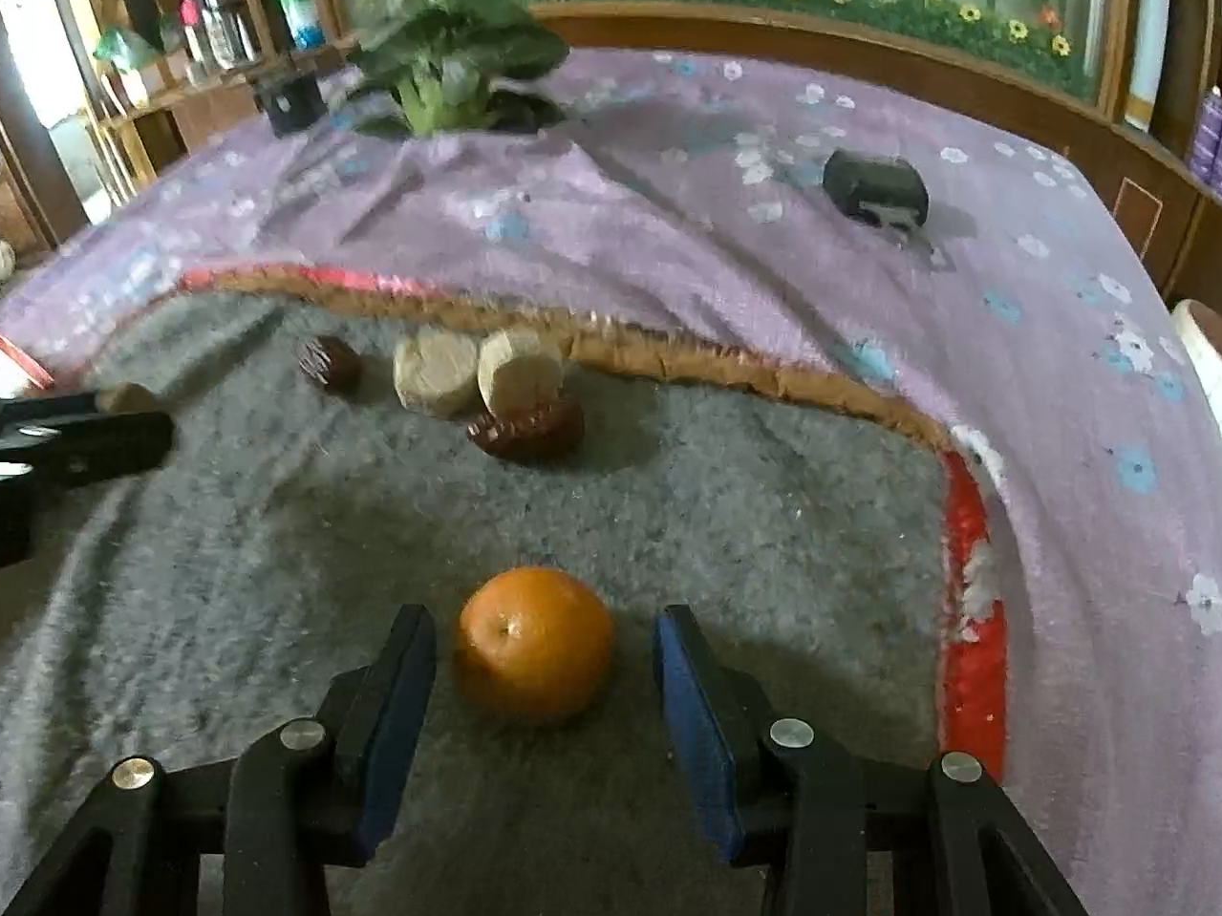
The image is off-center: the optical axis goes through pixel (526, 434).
Find the leafy green plant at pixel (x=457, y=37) in the camera frame (x right, y down, z forward) and report its coordinates in centimetres. (-4.9, -27.7, 29.8)
